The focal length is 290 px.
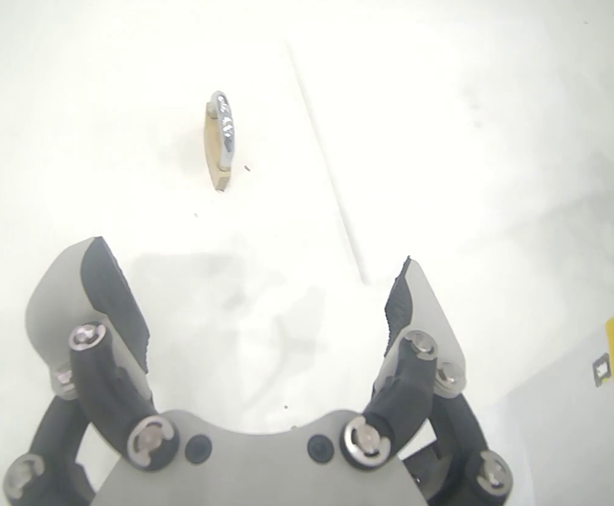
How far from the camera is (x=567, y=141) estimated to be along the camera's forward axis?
0.323m

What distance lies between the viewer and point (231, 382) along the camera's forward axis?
19.0 cm

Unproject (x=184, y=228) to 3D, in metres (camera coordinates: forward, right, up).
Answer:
(0.184, -0.080, 0.016)

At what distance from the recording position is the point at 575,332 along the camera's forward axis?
1.076 ft

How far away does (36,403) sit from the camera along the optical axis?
0.482 ft

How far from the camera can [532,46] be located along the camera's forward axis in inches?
12.23

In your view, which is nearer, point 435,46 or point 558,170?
point 435,46

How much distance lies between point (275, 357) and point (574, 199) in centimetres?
35.0

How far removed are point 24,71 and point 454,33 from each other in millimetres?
344

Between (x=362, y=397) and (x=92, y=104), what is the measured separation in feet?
0.911

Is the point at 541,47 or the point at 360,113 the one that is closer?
the point at 360,113

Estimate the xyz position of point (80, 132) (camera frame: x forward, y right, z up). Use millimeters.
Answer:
(162, -142, 77)

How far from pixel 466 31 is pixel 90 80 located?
0.323m

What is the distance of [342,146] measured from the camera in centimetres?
22.5

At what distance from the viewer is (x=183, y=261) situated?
0.598ft

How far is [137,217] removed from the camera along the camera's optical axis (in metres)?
0.173

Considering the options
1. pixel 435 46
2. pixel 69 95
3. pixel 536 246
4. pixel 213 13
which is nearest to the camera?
pixel 69 95
